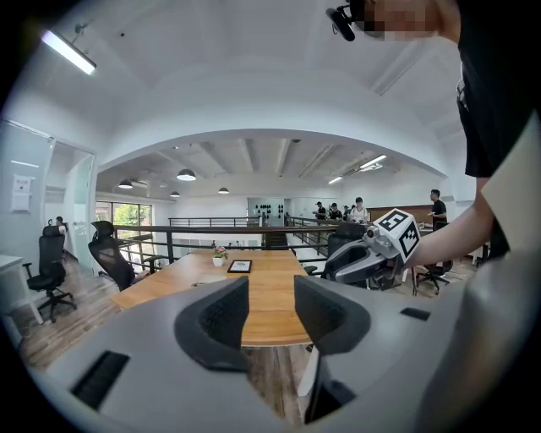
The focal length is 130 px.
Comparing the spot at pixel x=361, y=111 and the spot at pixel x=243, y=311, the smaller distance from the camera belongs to the spot at pixel x=243, y=311.
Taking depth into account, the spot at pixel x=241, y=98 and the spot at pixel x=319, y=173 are 5.53 metres apart.
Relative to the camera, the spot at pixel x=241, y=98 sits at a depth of 1.31 metres.
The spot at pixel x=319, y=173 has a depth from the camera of 6.05 metres.
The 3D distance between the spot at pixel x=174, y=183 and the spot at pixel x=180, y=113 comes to 6.12 metres.
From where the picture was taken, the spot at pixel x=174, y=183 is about 5.89 metres away.
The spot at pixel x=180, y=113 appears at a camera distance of 1.27 metres.
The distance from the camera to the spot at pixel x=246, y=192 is 6.17 metres.
